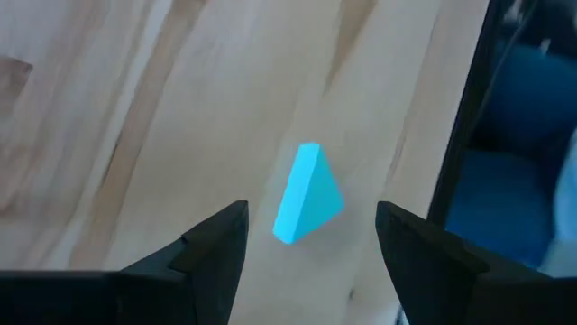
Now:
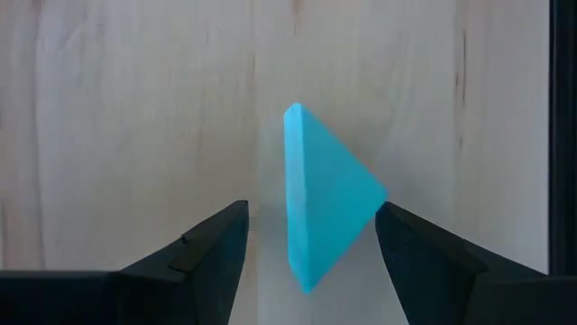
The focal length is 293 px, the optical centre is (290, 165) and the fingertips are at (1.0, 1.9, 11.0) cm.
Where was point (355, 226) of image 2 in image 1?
[324, 219]
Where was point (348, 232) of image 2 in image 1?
[322, 222]
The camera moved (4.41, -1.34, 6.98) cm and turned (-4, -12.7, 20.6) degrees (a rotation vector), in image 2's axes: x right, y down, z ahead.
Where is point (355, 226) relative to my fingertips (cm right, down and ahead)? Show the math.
In image 1: (324, 219)
Lens distortion: small
With the camera's turn undone = (324, 219) rotated by (4, 12.7, -20.6) degrees = (405, 173)
Shift in y = 173 - 226 = -53 px
Pixels from centre = 173 - 165 = 8 px
Depth = (focal length × move down - pixels from centre × move ahead) / shift = (293 × (-1.34) - 8 × 6.98) / (-53) = (-392.62 - 55.84) / (-53) = -448.46 / (-53) = 8.5 cm
Right of the camera = (x - centre x) × depth / focal length = (355 - 290) × 8.5 / 293 = 1.9 cm
Down from the camera = (y - centre y) × depth / focal length = (226 - 165) × 8.5 / 293 = 1.8 cm
From the fingertips = (right, down, depth) - fingertips = (1.9, 1.8, 8.5) - (1.0, 1.9, 11.0) = (0.9, -0.1, -2.5) cm
Between the fingers? yes
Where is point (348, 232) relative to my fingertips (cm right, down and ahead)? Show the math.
In image 1: (322, 222)
Lens distortion: small
With the camera's turn undone = (322, 222) rotated by (4, 12.7, -20.6) degrees = (404, 177)
Shift in x = 404 - 348 = 56 px
Pixels from centre = 404 - 290 = 114 px
Depth = (focal length × move right - pixels from centre × move ahead) / shift = (293 × 4.41 - 114 × 6.98) / 56 = (1292.13 - 795.72) / 56 = 496.41 / 56 = 8.9 cm
Right of the camera = (x - centre x) × depth / focal length = (348 - 290) × 8.9 / 293 = 1.8 cm
Down from the camera = (y - centre y) × depth / focal length = (232 - 165) × 8.9 / 293 = 2.0 cm
From the fingertips = (right, down, depth) - fingertips = (1.8, 2.0, 8.9) - (1.0, 1.9, 11.0) = (0.8, 0.1, -2.1) cm
Between the fingers? yes
